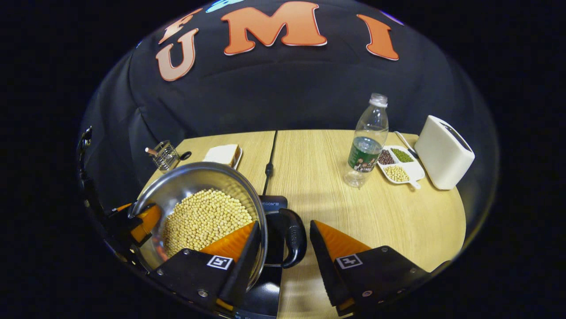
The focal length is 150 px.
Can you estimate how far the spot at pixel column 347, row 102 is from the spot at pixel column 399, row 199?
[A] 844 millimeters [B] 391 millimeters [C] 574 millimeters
B
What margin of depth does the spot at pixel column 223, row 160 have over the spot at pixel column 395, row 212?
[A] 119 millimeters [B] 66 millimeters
A
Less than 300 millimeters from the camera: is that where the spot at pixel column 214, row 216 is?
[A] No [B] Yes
B
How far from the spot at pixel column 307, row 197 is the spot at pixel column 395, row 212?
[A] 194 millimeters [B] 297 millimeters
A
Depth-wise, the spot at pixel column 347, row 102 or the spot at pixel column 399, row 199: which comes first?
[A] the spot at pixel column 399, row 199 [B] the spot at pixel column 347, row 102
A
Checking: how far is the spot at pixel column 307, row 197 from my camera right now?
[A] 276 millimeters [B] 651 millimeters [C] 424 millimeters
A
